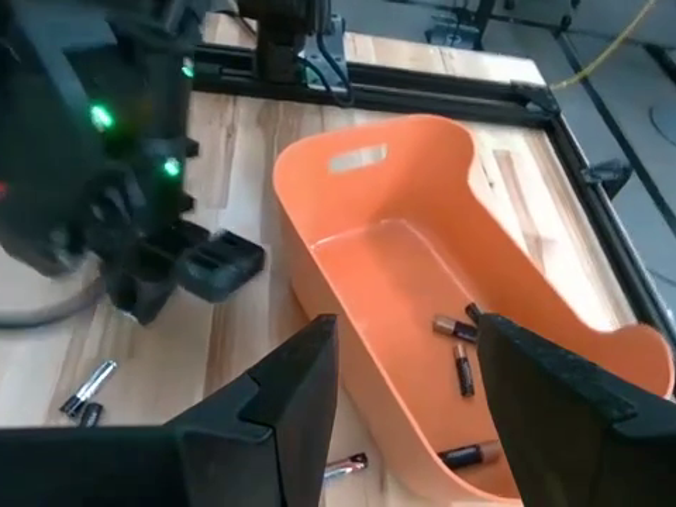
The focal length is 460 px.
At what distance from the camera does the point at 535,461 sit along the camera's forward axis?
0.075m

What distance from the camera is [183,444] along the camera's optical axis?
3.6 centimetres

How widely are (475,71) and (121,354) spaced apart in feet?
1.928

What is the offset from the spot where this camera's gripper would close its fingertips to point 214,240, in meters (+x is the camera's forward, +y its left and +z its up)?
(0.184, 0.095, 0.027)

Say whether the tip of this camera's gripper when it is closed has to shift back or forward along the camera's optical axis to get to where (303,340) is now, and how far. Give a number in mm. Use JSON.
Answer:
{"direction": "back", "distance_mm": 19}

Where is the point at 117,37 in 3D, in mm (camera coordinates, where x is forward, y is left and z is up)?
(209, 98, 96)

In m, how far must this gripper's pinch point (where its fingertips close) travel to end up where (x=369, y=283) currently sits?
0.304

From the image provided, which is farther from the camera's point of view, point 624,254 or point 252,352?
point 624,254

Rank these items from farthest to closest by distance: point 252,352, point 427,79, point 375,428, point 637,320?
point 427,79 > point 637,320 > point 252,352 > point 375,428

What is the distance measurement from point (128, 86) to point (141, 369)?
0.209 meters

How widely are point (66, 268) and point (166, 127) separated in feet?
0.299

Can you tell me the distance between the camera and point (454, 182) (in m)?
0.404

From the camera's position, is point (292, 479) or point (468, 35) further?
point (468, 35)

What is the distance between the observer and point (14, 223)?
233 millimetres

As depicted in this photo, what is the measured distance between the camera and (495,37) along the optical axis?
2600 millimetres

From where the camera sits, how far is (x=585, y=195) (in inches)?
20.44

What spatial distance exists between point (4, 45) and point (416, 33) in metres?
2.592

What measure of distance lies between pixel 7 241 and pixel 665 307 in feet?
1.745

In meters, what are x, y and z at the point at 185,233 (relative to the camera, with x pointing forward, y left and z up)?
(0.293, 0.095, 0.013)

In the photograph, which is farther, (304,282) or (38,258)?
(304,282)

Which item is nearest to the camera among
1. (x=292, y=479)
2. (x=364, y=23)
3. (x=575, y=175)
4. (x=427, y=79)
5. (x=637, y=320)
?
(x=292, y=479)

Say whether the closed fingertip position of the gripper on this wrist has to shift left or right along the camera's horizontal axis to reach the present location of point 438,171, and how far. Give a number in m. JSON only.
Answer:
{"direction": "right", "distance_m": 0.073}

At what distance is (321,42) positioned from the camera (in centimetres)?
56.4

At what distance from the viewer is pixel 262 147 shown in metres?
0.501

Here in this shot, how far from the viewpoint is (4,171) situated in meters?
0.207

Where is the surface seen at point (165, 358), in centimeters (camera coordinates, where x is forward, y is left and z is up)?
(34.7, 12.7, -7.8)

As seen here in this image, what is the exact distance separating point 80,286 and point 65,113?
0.738 ft
